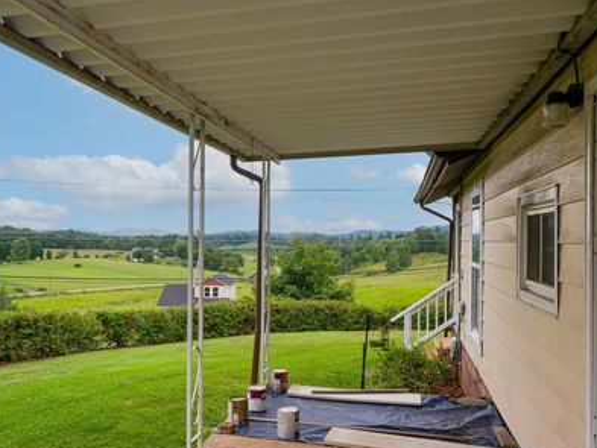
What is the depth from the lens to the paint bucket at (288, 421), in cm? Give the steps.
Edge pixels: (288, 406), (288, 440)
True size parallel to the image plane: about 28.2 cm
Size in pixels = 440 - 406 = 34 px
Focal length: about 450 px
Depth = focal length * true size / size in pixels = 450 * 28.2 / 34 = 373.2 cm
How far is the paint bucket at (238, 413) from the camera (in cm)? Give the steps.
Edge pixels: (238, 397), (238, 426)
True size parallel to the image plane: about 26.1 cm
Size in pixels = 426 - 397 = 29 px
Depth = focal length * true size / size in pixels = 450 * 26.1 / 29 = 405.0 cm
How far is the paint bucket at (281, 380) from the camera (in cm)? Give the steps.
Edge pixels: (280, 368), (280, 393)
True size parallel to the image plane: about 27.6 cm
Size in pixels = 393 - 368 = 25 px
Depth = focal length * true size / size in pixels = 450 * 27.6 / 25 = 496.8 cm
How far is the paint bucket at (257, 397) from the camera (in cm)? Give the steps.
Edge pixels: (257, 384), (257, 413)
True size parallel to the image plane: about 28.2 cm
Size in pixels = 413 - 384 = 29 px
Depth = focal length * true size / size in pixels = 450 * 28.2 / 29 = 437.6 cm
